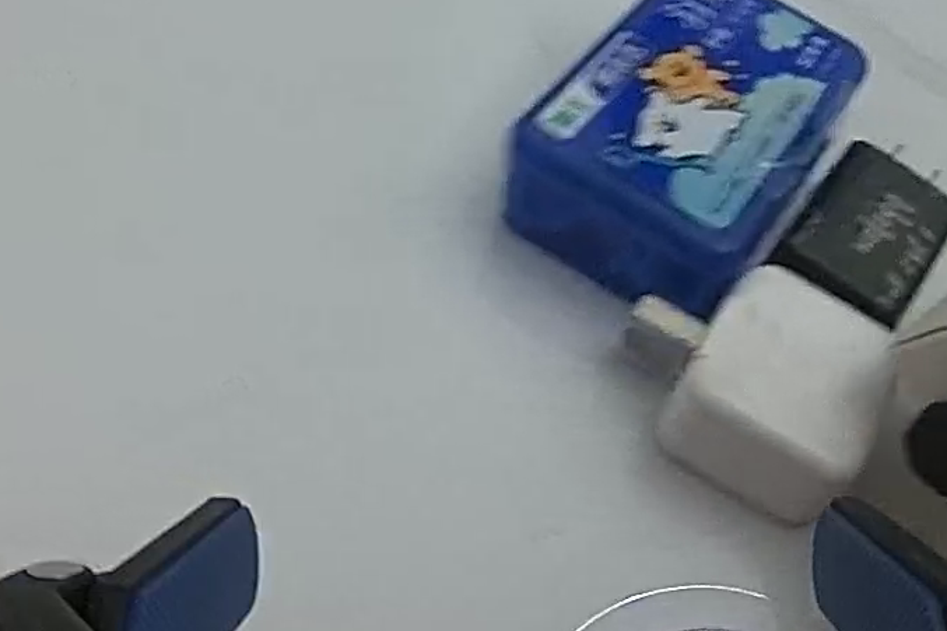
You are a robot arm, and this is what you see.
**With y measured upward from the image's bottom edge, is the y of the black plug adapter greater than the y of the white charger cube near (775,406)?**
Yes

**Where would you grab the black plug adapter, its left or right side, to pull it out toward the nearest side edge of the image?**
Right

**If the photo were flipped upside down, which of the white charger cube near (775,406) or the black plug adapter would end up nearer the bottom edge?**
The black plug adapter

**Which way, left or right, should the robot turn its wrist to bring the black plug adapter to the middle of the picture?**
Right

